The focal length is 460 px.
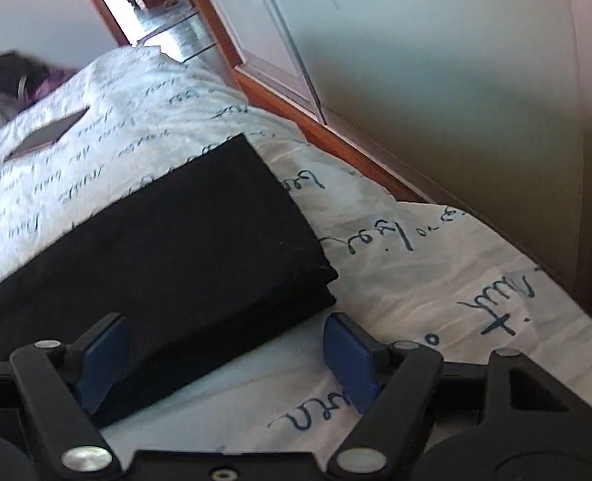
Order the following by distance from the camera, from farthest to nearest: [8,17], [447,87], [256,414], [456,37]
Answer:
[8,17]
[447,87]
[456,37]
[256,414]

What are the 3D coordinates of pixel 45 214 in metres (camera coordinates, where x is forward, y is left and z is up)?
(0.320, 0.192, 0.019)

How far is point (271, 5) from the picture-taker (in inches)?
34.72

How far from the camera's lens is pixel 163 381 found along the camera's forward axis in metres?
0.152

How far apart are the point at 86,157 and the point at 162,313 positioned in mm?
249

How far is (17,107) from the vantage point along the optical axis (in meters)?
2.004

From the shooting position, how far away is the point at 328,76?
2.912 feet

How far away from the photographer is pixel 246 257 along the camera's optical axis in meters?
0.181

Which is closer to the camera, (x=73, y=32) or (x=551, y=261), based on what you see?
(x=551, y=261)

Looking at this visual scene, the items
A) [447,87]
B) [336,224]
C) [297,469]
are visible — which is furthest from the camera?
[447,87]

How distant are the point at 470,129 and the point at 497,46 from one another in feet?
0.499

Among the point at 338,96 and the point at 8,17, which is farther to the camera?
the point at 8,17

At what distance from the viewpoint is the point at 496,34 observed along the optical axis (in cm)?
38.5

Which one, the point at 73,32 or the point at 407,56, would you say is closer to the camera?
the point at 407,56

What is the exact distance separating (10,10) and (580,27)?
2.737 metres

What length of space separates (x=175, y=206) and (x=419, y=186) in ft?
2.019

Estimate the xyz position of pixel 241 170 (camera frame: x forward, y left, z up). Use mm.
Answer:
(230, 27, 35)

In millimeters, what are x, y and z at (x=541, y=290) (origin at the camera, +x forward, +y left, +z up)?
(147, -88, -18)

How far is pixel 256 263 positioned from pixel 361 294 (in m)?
0.041

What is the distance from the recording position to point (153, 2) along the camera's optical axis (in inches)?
153.03

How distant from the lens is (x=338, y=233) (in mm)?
193

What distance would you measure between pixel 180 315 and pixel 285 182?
0.097m

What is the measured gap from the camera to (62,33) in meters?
2.217
